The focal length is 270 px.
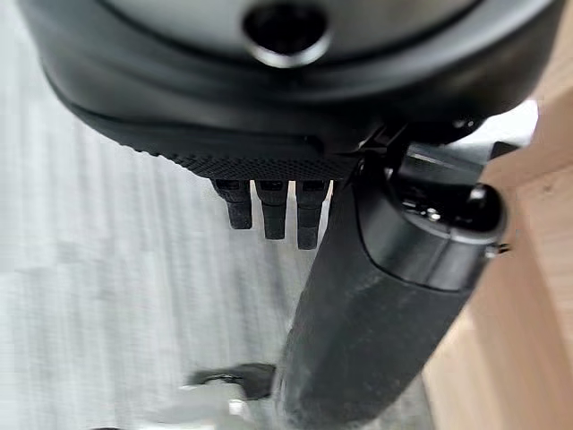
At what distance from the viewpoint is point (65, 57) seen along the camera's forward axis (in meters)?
0.045

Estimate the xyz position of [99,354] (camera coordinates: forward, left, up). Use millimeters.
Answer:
(479, 353, -226)

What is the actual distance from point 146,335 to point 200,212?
24.4 cm

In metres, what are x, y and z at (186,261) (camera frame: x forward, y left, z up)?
(0.526, 0.219, -0.068)

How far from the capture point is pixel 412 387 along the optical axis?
0.512 metres

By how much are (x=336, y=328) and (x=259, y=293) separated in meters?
0.473

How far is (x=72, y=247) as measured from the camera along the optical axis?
1.668ft

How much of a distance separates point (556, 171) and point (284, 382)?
0.481 metres

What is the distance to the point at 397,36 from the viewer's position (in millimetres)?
40

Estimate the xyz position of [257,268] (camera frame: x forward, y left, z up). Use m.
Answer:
(0.535, 0.083, -0.084)

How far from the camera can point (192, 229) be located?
1.766 feet

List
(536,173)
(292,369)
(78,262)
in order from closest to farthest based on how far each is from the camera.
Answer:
(292,369) < (536,173) < (78,262)

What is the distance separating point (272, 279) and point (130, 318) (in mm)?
266

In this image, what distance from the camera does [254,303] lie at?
1.709 feet

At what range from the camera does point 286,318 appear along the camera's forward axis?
0.520 m

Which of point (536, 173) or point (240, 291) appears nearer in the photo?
point (536, 173)

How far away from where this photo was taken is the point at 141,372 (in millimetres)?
479

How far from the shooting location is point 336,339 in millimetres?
74

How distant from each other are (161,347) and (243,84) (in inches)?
22.04

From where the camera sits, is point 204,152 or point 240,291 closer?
point 204,152

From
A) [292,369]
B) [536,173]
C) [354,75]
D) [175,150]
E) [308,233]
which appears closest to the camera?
[354,75]

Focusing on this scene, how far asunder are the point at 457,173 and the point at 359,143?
0.81 inches

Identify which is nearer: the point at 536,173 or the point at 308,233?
the point at 308,233
